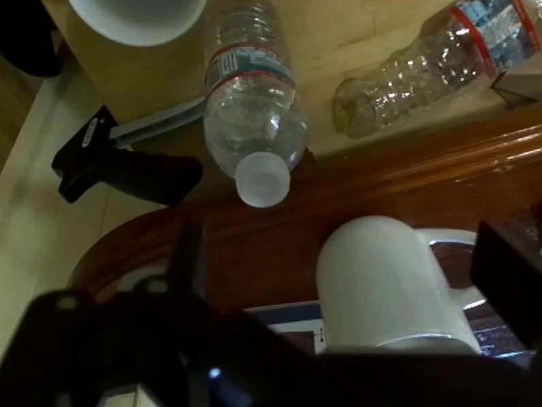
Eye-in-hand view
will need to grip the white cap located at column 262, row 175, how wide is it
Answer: 0.028m
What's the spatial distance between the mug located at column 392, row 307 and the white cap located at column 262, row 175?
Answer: 0.102m
